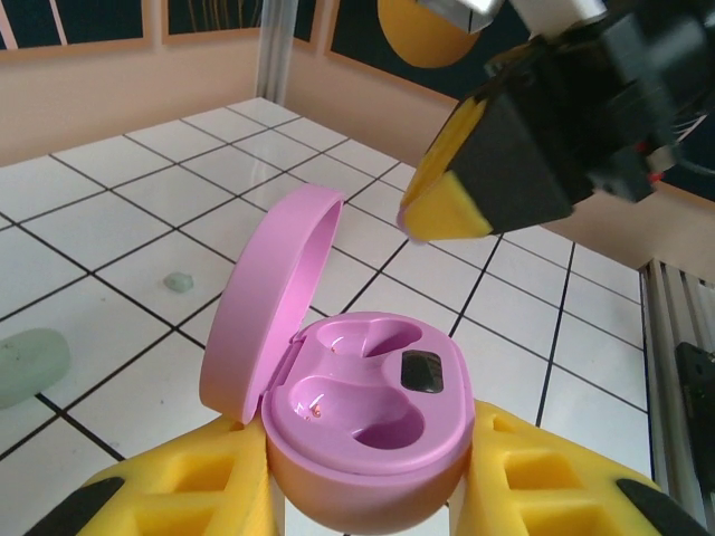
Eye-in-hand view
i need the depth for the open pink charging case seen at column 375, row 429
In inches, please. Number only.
3.2

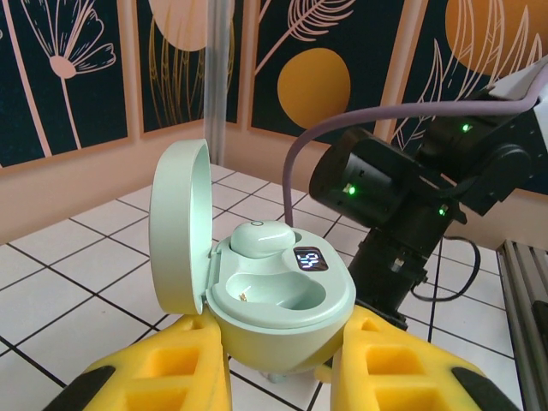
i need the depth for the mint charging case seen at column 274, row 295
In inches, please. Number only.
3.6

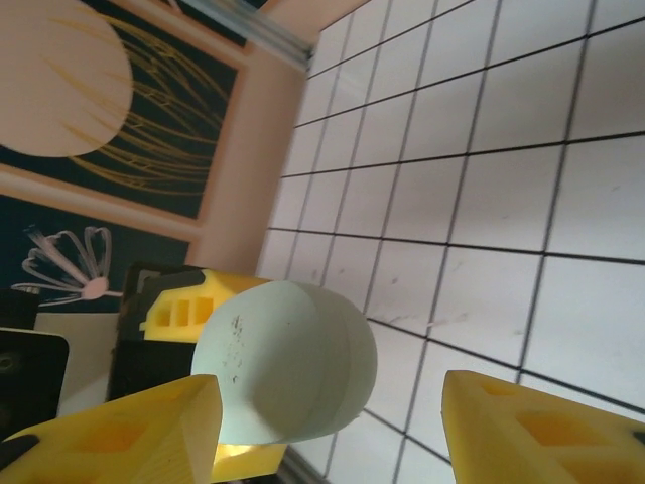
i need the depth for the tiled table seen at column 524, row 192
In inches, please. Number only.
14.4

